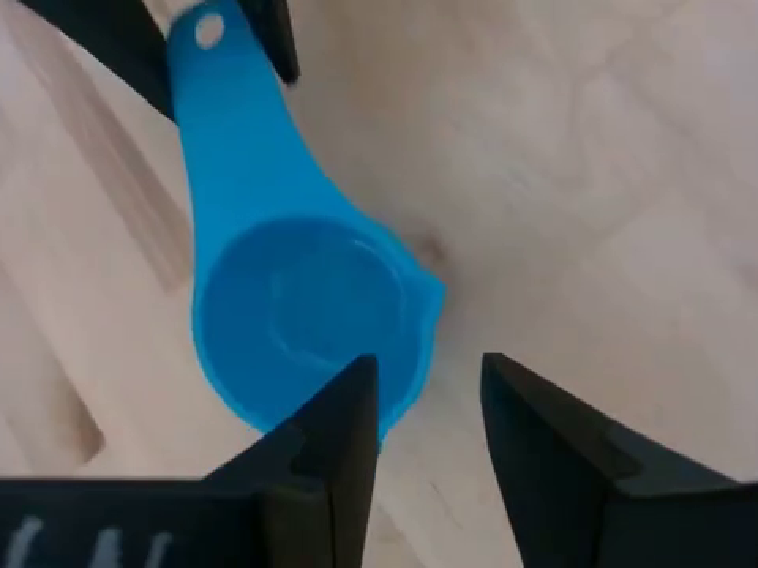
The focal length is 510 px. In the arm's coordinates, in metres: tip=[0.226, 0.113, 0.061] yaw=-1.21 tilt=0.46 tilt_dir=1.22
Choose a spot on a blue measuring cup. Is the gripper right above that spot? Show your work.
Blue measuring cup: at (318, 294)
Going straight down, the gripper lands at: (482, 328)
Offset right in the picture ≈ -0.049 m
Offset up in the picture ≈ 0.012 m
Picture right, in the arm's axes = (cos(yaw), sin(yaw)) = (cos(-1.21), sin(-1.21)) = (0.353, -0.936)
Picture up, in the arm's axes = (-sin(yaw), cos(yaw)) = (0.936, 0.353)
Move = offset right × picture right + offset up × picture up = -0.049 × (0.353, -0.936) + 0.012 × (0.936, 0.353) = (-0.006, 0.050) m
Target = tip + move = (0.226, 0.113) + (-0.006, 0.050) = (0.220, 0.163) m
Distance to move = √((-0.006)² + 0.050²) = 0.050 m
Lined up (within 0.02 m)? 0.050 ≥ 0.02, so no
